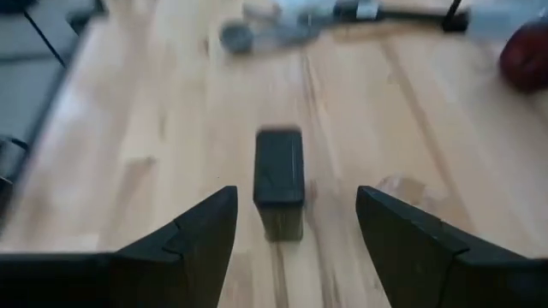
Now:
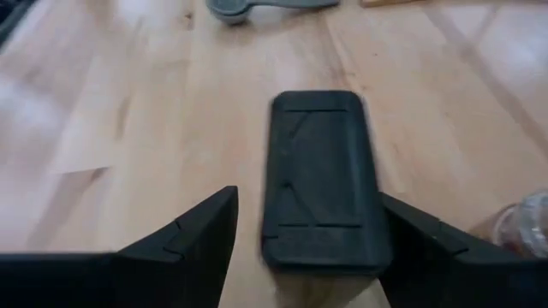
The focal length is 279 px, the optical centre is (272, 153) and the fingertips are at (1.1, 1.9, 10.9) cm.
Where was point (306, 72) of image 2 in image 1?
[289, 93]
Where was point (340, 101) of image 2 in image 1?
[290, 139]
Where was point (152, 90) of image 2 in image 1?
[183, 103]
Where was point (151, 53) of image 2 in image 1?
[180, 75]
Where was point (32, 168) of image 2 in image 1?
[107, 158]
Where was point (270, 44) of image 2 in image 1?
[265, 68]
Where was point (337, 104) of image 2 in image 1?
[289, 141]
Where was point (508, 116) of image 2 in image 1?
[417, 127]
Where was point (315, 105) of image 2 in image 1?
[277, 140]
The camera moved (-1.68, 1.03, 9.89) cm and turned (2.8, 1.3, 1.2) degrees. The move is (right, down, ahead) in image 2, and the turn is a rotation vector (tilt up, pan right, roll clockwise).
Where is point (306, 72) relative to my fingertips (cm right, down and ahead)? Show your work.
Same point in image 1: (289, 93)
Lens distortion: small
Corrected for the turn = (289, 93) rotated by (-2.8, -1.3, -1.2) degrees = (281, 107)
Disparity in y = 107 - 72 = 35 px
Pixels from centre = 107 - 153 = -46 px
Depth = (focal length * move down - pixels from centre * move ahead) / disparity = (279 * 1.03 - (-46) * 9.89) / 35 = (287.37 - (-454.94)) / 35 = 742.31 / 35 = 21.2 cm
Right of the camera = (x - centre x) * depth / focal length = (306 - 272) * 21.2 / 279 = 2.6 cm
Down from the camera = (y - centre y) * depth / focal length = (72 - 153) * 21.2 / 279 = -6.2 cm
From the fingertips = (right, down, depth) - fingertips = (2.6, -6.2, 21.2) - (1.1, 1.9, 10.9) = (1.5, -8.1, 10.3) cm
Between the fingers? no
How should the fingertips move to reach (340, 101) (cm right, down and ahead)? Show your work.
Same point in image 1: (290, 139)
Lens distortion: small
Corrected for the turn = (290, 139) rotated by (-2.8, -1.3, -1.2) degrees = (283, 152)
Disparity in x = 283 - 340 = -57 px
Pixels from centre = 283 - 272 = 11 px
Depth = (focal length * move right - pixels from centre * move ahead) / disparity = (279 * (-1.68) - 11 * 9.89) / (-57) = (-468.72 - 108.79) / (-57) = -577.51 / (-57) = 10.1 cm
Right of the camera = (x - centre x) * depth / focal length = (340 - 272) * 10.1 / 279 = 2.5 cm
Down from the camera = (y - centre y) * depth / focal length = (101 - 153) * 10.1 / 279 = -1.9 cm
From the fingertips = (right, down, depth) - fingertips = (2.5, -1.9, 10.1) - (1.1, 1.9, 10.9) = (1.4, -3.8, -0.8) cm
Between the fingers? no
